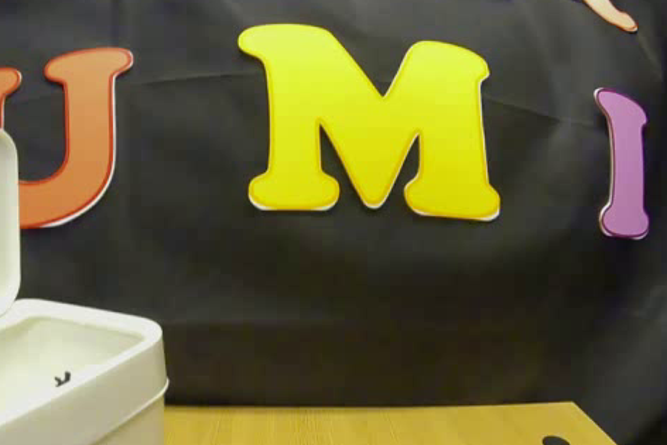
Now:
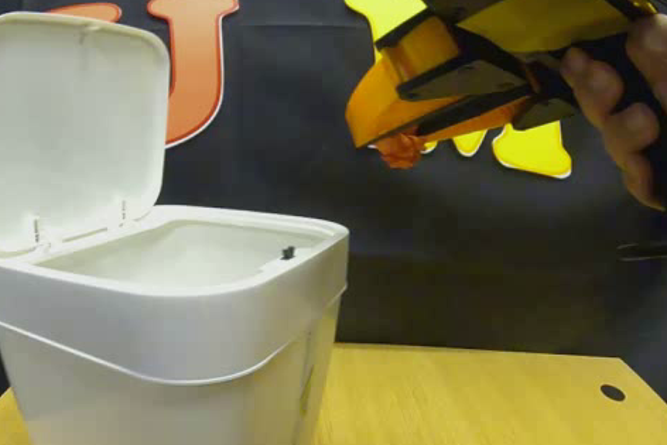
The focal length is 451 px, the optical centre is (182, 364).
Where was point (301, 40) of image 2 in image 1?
[195, 94]
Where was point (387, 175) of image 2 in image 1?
[285, 233]
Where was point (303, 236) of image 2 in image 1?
[129, 336]
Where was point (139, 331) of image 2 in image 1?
out of view
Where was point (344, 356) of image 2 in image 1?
[255, 424]
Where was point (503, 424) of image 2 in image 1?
out of view
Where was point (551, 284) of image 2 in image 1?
[484, 334]
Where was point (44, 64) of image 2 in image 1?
out of view
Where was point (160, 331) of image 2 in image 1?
out of view
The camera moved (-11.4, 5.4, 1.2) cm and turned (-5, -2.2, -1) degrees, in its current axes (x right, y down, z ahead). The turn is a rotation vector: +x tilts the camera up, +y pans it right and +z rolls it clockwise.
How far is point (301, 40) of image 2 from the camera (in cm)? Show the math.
In image 1: (195, 94)
Lens distortion: too large to triangulate
Depth by eye: about 42.4 cm
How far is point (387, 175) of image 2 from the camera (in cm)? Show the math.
In image 1: (285, 233)
Lens distortion: too large to triangulate
Depth by eye: about 49.8 cm
